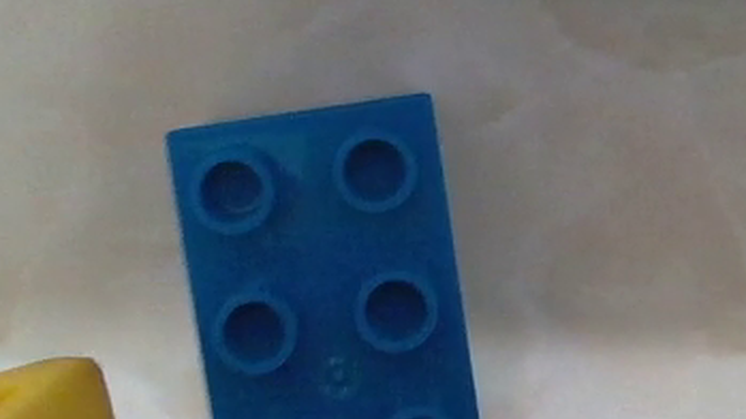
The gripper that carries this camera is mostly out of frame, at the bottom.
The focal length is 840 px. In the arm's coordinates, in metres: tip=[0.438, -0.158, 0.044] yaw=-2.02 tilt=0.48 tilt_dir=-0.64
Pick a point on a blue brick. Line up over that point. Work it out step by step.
Blue brick: pixel (330, 330)
Going straight down, the gripper lands at: (442, 394)
Error right in the picture ≈ -0.013 m
Error up in the picture ≈ 0.008 m
Picture right, in the arm's axes = (cos(yaw), sin(yaw)) = (cos(-2.02), sin(-2.02)) = (-0.434, -0.901)
Picture up, in the arm's axes = (-sin(yaw), cos(yaw)) = (0.901, -0.434)
Move = error right × picture right + error up × picture up = -0.013 × (-0.434, -0.901) + 0.008 × (0.901, -0.434) = (0.013, 0.008) m
Goal = tip + move = (0.438, -0.158) + (0.013, 0.008) = (0.451, -0.150) m
Distance to move = √(0.013² + 0.008²) = 0.015 m
Already lined up (within 0.02 m)? 0.015 < 0.02, so yes
